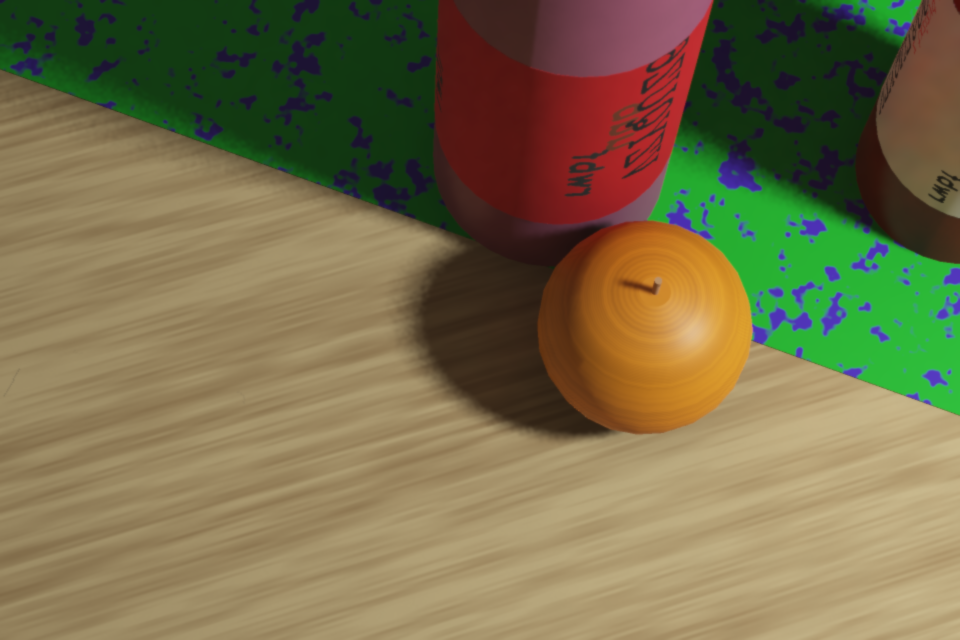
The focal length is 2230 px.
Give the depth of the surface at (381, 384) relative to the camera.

roughly 809 mm

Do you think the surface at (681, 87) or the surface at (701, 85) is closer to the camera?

the surface at (681, 87)

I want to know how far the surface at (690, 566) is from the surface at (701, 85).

roughly 190 mm

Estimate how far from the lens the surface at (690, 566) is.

roughly 789 mm

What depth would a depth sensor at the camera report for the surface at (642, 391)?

roughly 752 mm

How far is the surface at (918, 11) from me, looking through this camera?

roughly 750 mm

